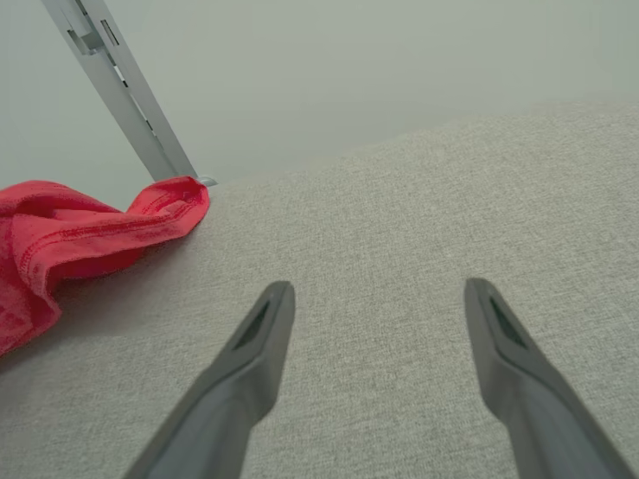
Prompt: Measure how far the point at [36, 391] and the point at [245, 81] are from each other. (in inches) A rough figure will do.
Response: 22

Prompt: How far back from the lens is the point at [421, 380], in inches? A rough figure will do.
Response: 7

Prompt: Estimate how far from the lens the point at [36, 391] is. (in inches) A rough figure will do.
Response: 10

